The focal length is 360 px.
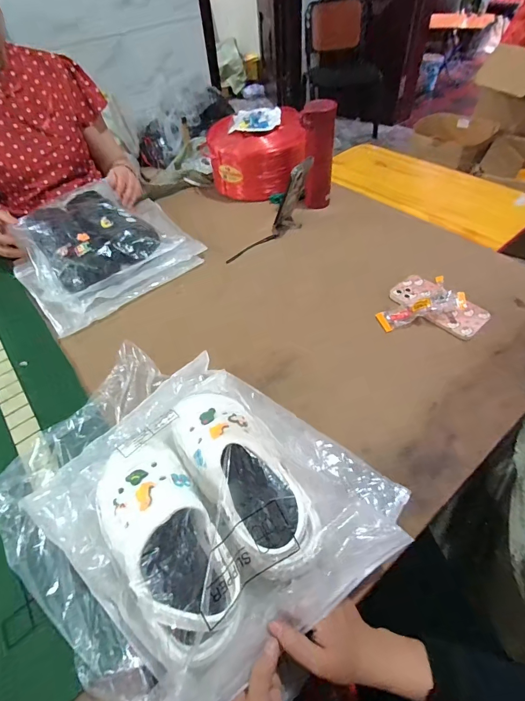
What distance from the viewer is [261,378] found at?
0.585m

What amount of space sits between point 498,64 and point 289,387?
1915 millimetres

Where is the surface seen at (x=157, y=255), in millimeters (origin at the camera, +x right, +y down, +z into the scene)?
(-223, -201, 758)

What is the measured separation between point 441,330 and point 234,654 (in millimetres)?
533

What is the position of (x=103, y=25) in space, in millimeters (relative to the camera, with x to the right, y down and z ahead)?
(-786, -1599, 1791)

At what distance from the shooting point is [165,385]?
1.846 feet

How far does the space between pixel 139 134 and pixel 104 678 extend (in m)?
2.360

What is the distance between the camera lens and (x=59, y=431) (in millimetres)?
529

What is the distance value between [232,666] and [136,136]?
7.790 feet

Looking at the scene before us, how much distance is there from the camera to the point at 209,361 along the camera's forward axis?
1.954 feet

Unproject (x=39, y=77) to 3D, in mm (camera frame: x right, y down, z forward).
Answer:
(-532, -650, 864)

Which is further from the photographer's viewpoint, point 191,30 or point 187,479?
point 191,30

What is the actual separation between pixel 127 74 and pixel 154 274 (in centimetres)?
182.6

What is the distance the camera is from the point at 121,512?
38.5cm

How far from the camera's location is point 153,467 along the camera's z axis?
415mm

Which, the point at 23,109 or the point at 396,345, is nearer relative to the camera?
the point at 396,345

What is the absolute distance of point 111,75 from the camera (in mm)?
1892

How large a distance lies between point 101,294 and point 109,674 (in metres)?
0.593

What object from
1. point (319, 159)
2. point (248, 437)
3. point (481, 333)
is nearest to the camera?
point (248, 437)

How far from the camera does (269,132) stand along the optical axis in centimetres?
88.5

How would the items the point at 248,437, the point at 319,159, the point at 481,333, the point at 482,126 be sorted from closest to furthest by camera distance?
the point at 248,437
the point at 481,333
the point at 319,159
the point at 482,126

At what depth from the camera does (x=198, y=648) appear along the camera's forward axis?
0.319 m

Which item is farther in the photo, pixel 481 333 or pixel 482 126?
pixel 482 126
